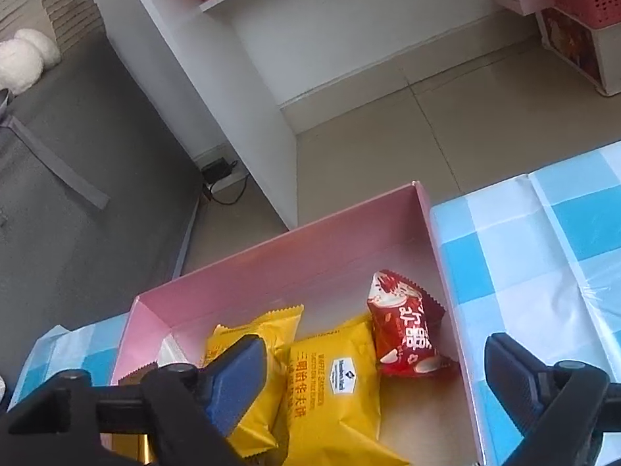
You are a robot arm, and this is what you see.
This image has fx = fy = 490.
[request] Quick one: the red snack packet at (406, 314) narrower than 0.61 in?
[reply] no
[request] Keeping the camera still, which direction would the red snack packet have to move to be centred left-to-right in the image? Answer left or right.
[reply] left
[request] If the pink box at (322, 267) marks the destination, how far should the red snack packet at (406, 314) travel left/right, up/down and forward/back as the camera sees it? (in inches)
[reply] 2.2 to the left, then 0.7 up, then 4.1 forward
